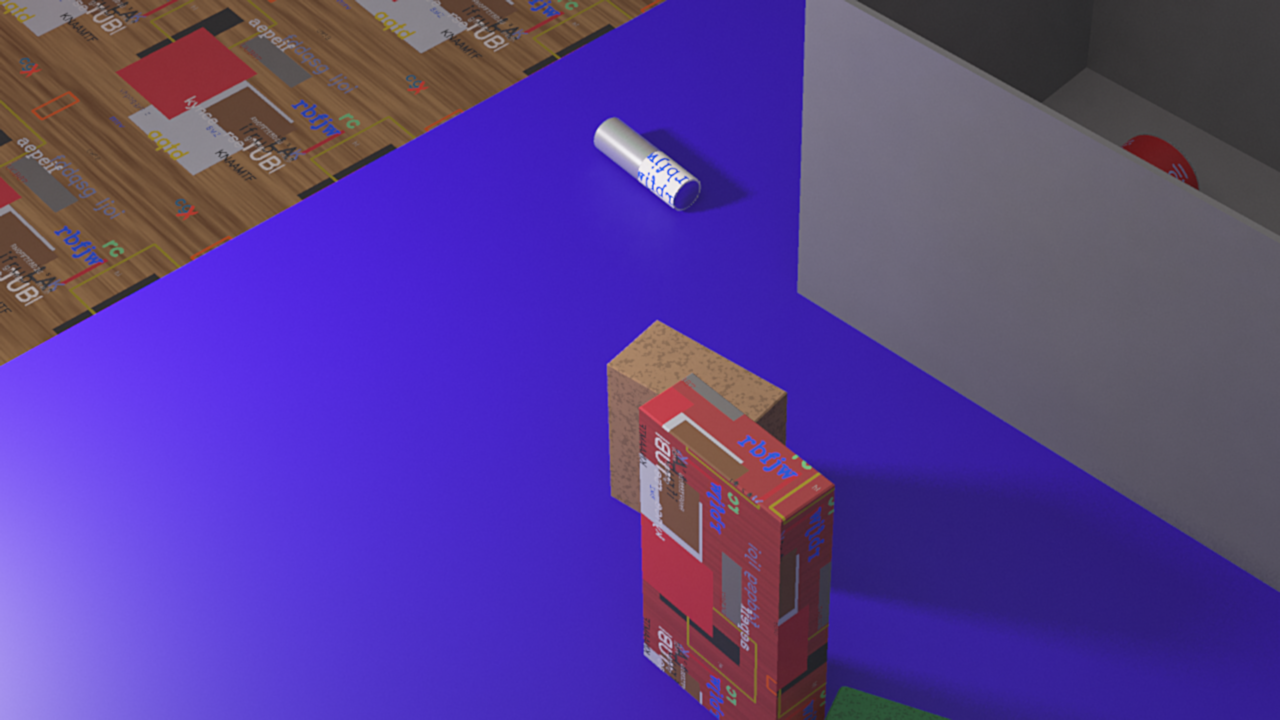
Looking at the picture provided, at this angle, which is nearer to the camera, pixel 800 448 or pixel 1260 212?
pixel 800 448

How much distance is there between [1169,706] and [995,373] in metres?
0.212

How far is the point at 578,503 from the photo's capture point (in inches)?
64.48

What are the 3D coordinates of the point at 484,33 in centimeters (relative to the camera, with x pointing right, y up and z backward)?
(-14.9, 31.4, -303.5)

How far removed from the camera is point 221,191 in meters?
2.884

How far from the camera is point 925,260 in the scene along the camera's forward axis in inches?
64.80

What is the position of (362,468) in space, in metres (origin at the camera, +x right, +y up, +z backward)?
(-0.146, -0.057, -1.657)

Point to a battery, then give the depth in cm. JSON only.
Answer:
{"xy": [647, 164], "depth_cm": 179.2}

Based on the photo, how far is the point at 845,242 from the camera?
5.535 feet

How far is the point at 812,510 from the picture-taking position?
140.3 cm

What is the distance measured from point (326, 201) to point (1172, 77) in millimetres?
492

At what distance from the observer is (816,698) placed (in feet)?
4.943

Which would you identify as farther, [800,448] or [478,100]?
[478,100]

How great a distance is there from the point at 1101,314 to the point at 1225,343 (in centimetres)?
7.6

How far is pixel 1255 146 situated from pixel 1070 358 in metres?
0.269

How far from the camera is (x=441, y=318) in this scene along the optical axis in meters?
1.734

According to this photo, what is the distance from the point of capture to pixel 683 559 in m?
1.480

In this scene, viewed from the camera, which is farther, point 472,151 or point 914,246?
point 472,151
